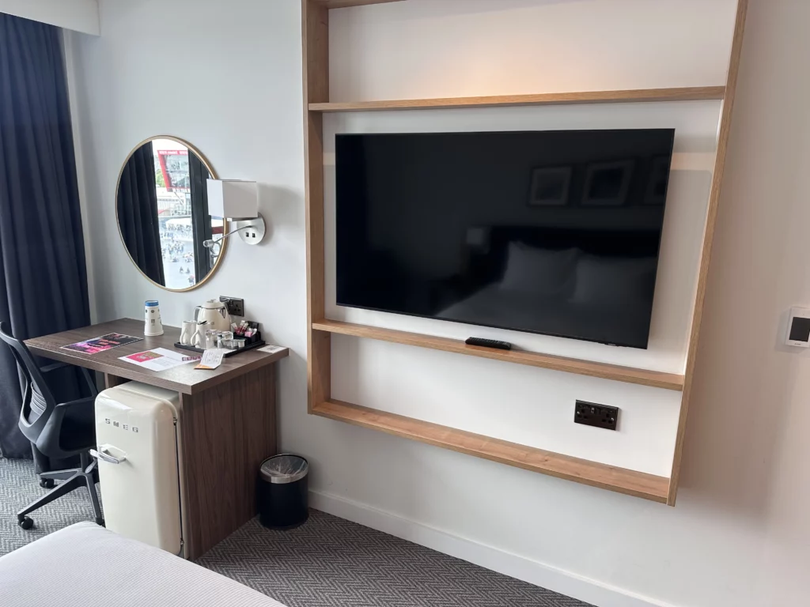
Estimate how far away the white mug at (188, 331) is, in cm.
252.3
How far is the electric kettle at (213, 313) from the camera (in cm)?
251.2
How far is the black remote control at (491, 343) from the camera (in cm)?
202.5
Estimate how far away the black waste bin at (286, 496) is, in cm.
248.0
